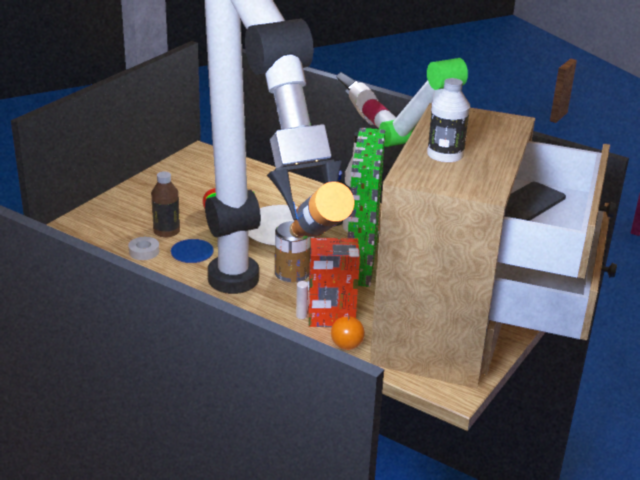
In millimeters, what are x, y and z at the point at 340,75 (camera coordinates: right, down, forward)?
(48, -383, 2357)

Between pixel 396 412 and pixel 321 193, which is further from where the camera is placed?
pixel 396 412

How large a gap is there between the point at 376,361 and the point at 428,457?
1036 millimetres

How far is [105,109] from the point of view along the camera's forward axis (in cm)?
229.5

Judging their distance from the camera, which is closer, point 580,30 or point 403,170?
point 403,170

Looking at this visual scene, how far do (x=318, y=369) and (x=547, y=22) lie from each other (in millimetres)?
4817

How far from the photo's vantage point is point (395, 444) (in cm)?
284.3

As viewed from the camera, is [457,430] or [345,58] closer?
[457,430]

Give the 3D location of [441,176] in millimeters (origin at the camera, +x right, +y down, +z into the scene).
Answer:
(204, -107, 1701)

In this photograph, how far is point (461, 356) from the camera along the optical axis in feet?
5.883

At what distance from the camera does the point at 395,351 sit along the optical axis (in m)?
1.834

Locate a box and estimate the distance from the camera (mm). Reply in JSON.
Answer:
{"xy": [366, 198], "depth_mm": 1975}

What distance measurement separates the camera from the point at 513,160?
1.762 meters

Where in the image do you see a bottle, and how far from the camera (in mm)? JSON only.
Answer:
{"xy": [449, 123], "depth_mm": 1710}

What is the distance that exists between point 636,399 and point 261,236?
1.442 m

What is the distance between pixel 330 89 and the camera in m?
2.448

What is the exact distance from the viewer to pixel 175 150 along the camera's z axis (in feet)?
8.417

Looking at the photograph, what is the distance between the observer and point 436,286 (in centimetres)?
173.6

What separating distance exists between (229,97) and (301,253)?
36.7 centimetres
